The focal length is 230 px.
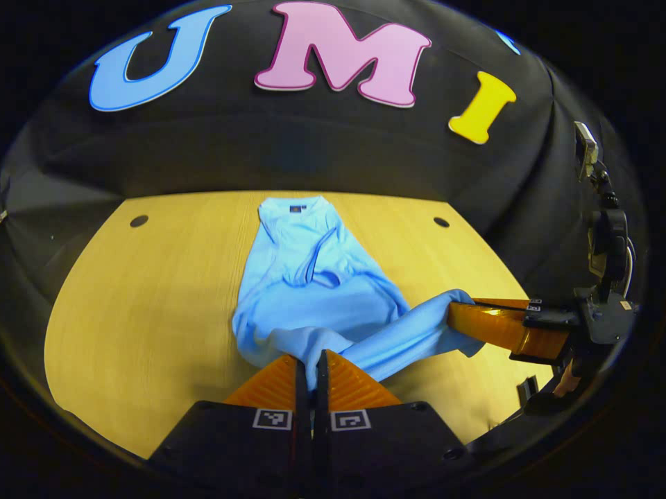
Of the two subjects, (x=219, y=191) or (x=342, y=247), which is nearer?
(x=342, y=247)

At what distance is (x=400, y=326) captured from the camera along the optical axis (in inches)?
6.26

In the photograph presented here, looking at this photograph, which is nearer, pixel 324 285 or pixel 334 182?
pixel 324 285

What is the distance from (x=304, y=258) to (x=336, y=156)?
0.301 m

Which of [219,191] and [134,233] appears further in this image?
[219,191]

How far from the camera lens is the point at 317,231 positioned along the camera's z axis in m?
0.459

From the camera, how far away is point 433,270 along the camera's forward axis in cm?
43.7

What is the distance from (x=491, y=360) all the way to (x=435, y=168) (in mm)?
582

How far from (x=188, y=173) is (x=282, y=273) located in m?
0.387

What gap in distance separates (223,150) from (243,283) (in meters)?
0.339

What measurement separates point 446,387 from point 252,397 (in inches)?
12.41

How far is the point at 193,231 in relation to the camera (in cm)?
40.6

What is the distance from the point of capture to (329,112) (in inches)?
15.27

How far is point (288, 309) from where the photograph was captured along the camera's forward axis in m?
0.310

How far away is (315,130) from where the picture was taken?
0.423 m

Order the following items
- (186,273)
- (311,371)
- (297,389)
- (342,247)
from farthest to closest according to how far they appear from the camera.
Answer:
(342,247) > (186,273) > (311,371) > (297,389)

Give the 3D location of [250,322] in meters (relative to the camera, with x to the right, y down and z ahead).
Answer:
(-0.113, 0.115, 0.280)

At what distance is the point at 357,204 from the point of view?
58.7 centimetres

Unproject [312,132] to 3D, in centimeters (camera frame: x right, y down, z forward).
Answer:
(-4.1, -28.9, 42.7)

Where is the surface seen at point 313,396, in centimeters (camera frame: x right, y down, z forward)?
(-0.8, 7.7, 8.3)

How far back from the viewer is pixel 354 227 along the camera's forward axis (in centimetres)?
50.3

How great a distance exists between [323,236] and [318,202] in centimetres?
14.8

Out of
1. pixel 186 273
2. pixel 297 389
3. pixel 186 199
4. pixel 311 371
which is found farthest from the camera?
pixel 186 199
